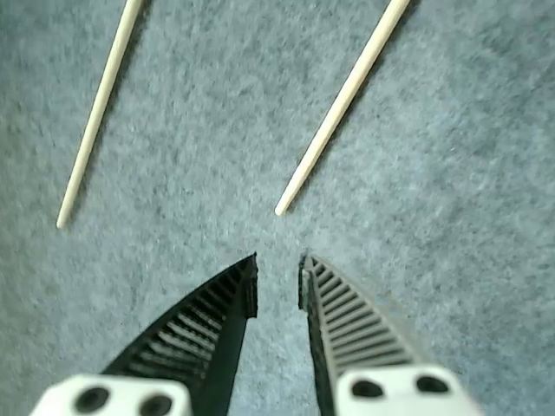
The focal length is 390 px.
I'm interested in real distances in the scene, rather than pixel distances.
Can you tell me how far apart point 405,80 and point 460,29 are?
0.078 ft

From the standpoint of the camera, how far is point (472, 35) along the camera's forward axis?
136 mm

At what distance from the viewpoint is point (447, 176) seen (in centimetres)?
15.3

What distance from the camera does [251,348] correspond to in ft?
0.72

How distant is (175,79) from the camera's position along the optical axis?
18.3 centimetres

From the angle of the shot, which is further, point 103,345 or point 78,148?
point 103,345

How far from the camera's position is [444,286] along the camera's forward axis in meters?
0.17

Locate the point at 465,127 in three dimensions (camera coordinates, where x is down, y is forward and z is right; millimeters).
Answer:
(-30, 146, 69)

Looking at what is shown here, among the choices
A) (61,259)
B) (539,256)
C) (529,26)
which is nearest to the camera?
(529,26)

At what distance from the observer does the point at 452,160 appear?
0.15 meters

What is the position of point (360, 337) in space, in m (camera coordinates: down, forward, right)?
(0.030, 0.090, 0.019)

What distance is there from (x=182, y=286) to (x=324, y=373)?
0.507 ft

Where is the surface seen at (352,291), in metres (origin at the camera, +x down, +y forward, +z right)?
(0.023, 0.108, 0.021)

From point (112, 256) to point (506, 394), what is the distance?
217 millimetres

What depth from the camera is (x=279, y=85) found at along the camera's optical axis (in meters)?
0.17

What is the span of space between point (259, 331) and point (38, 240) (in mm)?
159

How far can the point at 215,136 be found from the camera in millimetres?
186

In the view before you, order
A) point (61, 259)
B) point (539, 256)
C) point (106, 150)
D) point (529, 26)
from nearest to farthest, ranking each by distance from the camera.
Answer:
1. point (529, 26)
2. point (539, 256)
3. point (106, 150)
4. point (61, 259)

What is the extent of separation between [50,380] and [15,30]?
0.25 meters

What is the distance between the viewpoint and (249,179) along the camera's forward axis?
0.611 feet

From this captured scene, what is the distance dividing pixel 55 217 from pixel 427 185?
8.48 inches

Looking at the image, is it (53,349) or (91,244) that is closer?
(91,244)

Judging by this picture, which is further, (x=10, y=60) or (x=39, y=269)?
(x=39, y=269)
